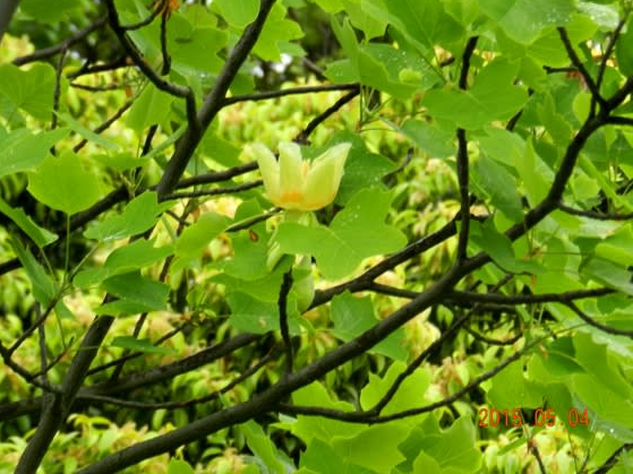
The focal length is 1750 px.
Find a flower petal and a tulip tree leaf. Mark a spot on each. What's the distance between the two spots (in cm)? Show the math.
Flower petal: at (325, 177), depth ≈ 115.2 cm
Tulip tree leaf: at (345, 234), depth ≈ 112.6 cm
Difference in the image plane ≈ 4.0 cm
Depth difference = 115.2 - 112.6 = 2.6 cm
Total distance = √(difference in the image plane² + depth difference²) = √(4.0² + 2.6²) = 4.8 cm
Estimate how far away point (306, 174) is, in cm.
116.7
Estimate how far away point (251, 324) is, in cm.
139.8
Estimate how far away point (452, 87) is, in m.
1.19
